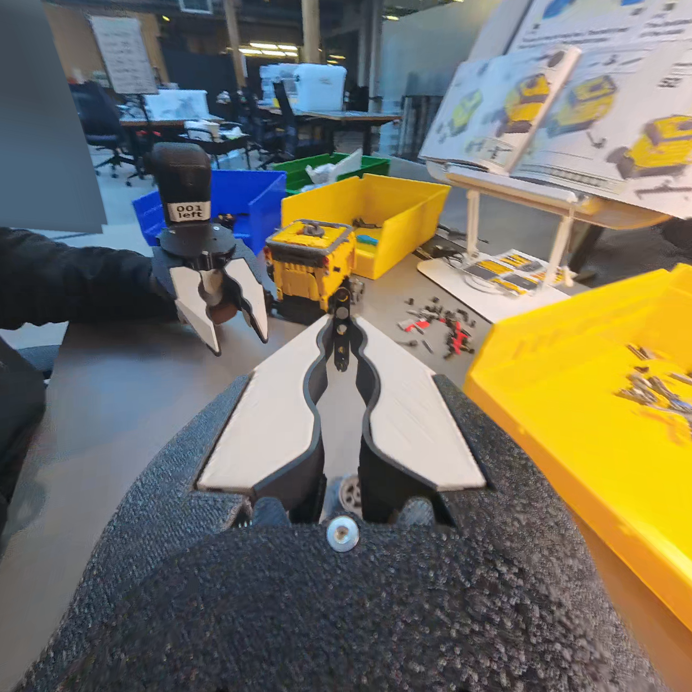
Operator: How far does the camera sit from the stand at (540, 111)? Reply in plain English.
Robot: It's 34.1cm away.
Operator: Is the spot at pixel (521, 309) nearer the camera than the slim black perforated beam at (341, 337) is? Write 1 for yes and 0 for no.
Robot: 0
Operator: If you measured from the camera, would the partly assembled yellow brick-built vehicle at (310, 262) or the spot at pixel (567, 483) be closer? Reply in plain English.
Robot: The spot at pixel (567, 483) is closest.
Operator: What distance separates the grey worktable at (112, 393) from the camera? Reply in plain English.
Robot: 31.3cm, roughly.
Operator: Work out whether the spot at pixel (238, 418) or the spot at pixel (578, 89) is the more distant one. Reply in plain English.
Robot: Looks like the spot at pixel (578, 89).
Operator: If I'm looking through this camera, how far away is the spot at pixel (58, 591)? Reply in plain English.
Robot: The depth is 18.8cm.
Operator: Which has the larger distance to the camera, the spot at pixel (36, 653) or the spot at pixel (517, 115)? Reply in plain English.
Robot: My answer is the spot at pixel (517, 115).
